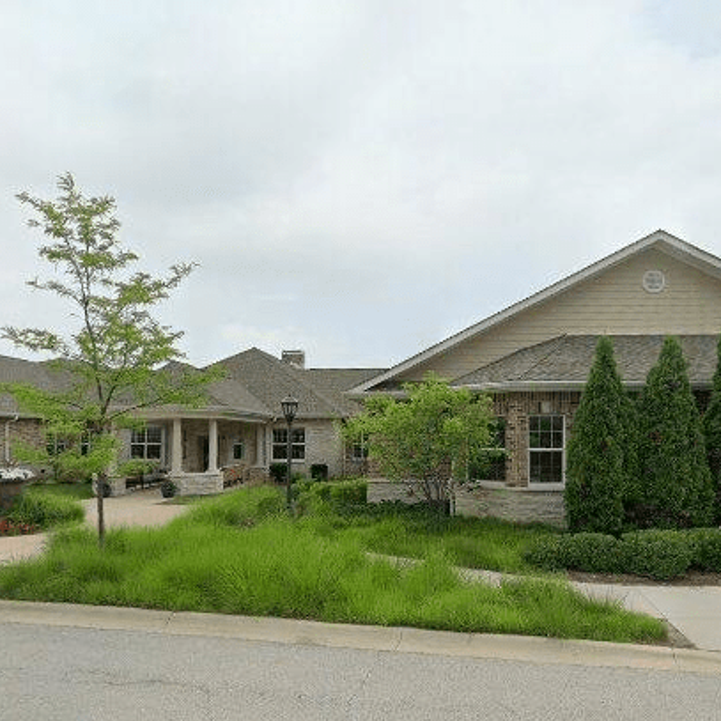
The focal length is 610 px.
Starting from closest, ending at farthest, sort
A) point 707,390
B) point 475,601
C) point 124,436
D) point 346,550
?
point 475,601 → point 346,550 → point 707,390 → point 124,436

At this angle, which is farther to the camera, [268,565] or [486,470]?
[486,470]

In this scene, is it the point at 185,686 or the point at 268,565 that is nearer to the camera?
the point at 185,686

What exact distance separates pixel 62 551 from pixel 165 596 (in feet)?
7.09

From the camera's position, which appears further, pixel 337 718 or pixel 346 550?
pixel 346 550

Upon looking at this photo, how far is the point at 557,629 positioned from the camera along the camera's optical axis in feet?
19.8

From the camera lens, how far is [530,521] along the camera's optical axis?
13370 mm

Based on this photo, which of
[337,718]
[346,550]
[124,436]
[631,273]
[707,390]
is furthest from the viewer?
[124,436]

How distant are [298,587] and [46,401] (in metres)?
4.81

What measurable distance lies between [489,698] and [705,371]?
37.4 feet

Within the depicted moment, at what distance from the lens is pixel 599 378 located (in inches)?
439

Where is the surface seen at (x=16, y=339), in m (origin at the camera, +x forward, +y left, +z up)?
(9.45, 4.91, 0.23)

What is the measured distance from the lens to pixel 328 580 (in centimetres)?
729

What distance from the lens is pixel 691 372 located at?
1335cm

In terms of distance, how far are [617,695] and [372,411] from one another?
10493 millimetres

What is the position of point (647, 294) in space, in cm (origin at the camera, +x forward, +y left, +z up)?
(1651, -791, 175)

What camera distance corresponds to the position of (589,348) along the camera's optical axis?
15.4 metres

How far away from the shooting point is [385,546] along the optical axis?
10971 millimetres

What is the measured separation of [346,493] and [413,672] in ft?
40.9

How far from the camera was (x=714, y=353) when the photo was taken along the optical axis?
14.3 metres

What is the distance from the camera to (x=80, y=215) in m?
9.67

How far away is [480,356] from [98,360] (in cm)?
1061

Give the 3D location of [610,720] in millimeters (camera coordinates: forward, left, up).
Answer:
(4155, -1880, -2710)
